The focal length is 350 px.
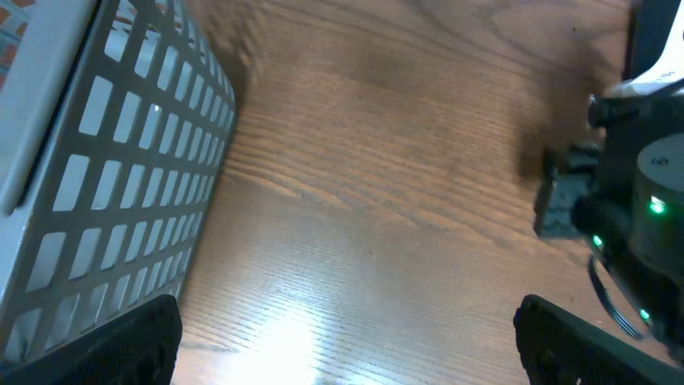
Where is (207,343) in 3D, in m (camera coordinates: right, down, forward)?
(-0.151, 0.165, 0.379)

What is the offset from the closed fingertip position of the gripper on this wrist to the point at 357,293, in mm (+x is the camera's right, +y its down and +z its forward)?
(15, 75, 283)

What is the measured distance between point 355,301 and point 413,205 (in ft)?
0.398

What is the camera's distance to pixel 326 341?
1.236ft

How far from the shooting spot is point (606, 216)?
0.249m

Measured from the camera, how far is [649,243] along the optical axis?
184mm

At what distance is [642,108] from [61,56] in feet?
1.081

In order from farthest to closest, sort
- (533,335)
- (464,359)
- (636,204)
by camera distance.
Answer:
(464,359), (636,204), (533,335)

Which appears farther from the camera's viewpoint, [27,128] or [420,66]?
[420,66]

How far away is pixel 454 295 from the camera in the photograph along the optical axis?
376mm

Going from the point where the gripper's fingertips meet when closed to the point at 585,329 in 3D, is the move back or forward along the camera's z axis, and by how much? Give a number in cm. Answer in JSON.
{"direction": "back", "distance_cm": 2.4}

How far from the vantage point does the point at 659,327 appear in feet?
0.664

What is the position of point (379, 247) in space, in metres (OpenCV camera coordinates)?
(0.038, 0.059, 0.380)

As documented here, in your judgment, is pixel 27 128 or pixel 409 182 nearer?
pixel 27 128

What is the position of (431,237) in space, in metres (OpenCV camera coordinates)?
(0.094, 0.049, 0.379)

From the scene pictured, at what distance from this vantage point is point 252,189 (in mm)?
385

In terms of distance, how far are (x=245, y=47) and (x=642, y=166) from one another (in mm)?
375

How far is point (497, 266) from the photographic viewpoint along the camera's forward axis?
0.376 meters

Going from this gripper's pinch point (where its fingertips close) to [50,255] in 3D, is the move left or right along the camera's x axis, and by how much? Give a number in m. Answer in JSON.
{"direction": "left", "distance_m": 0.130}

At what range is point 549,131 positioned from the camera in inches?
15.00

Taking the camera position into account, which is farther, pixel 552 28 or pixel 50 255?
pixel 552 28

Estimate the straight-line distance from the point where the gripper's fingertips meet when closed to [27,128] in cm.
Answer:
13.6

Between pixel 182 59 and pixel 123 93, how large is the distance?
63 mm

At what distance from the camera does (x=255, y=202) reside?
0.384 m

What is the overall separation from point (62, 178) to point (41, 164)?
0.056ft

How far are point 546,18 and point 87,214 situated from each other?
464 millimetres

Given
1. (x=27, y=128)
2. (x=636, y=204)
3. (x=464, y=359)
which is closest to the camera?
(x=27, y=128)
